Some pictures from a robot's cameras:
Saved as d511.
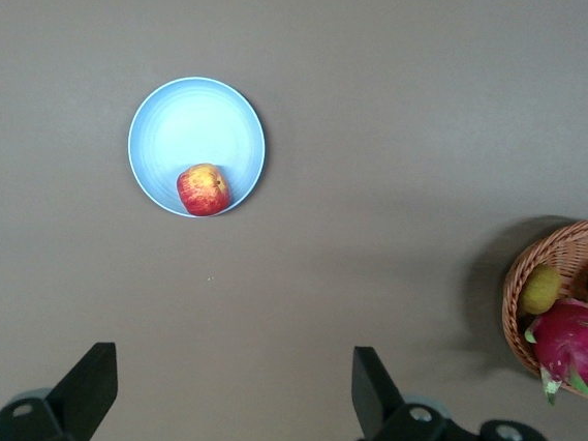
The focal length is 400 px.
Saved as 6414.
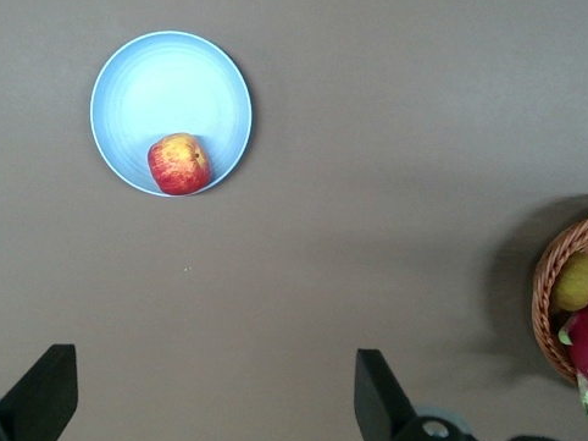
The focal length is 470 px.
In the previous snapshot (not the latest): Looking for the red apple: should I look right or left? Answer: left
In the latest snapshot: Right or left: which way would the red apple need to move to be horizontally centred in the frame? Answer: right
